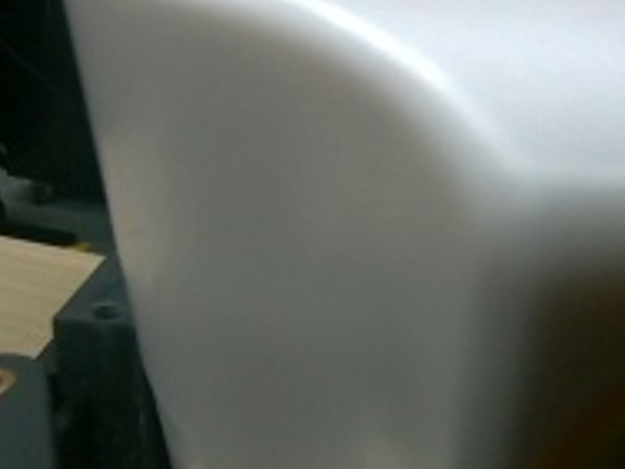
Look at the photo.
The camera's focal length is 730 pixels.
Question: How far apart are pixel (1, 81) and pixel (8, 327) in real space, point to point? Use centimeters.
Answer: 121.6 centimeters

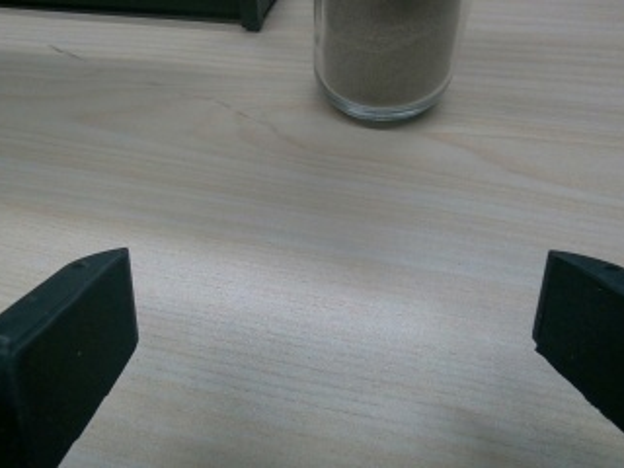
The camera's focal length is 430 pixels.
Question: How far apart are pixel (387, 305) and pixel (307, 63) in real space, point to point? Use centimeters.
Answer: 18.4 centimeters

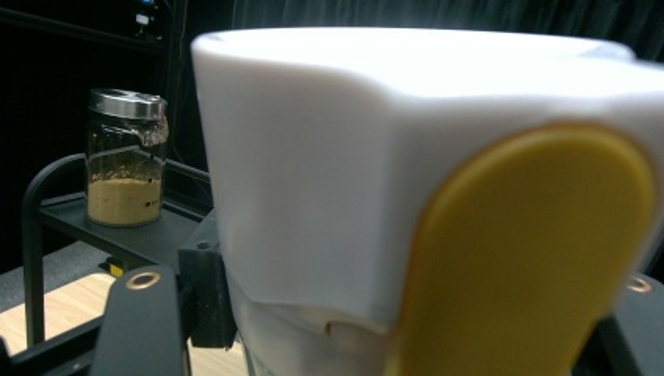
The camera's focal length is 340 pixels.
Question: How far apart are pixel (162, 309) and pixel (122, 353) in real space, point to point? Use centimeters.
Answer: 1.1 centimeters

